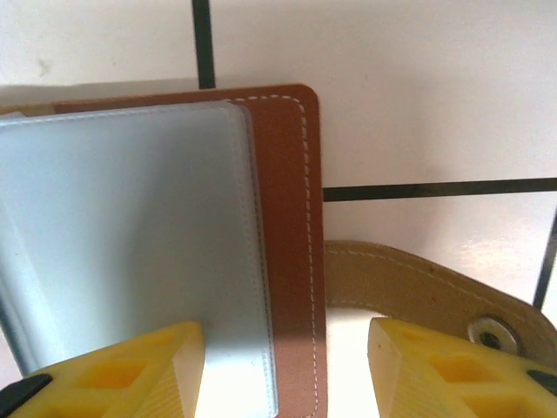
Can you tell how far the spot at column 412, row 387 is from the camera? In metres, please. Looks like 0.065 m.
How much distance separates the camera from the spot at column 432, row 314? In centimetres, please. 9.2 cm.
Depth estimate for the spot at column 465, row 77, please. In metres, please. The depth is 0.085 m.
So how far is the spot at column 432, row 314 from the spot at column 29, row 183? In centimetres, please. Estimated: 10.3 cm.
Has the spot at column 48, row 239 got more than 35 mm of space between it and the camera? Yes.
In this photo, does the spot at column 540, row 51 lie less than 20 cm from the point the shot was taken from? Yes.
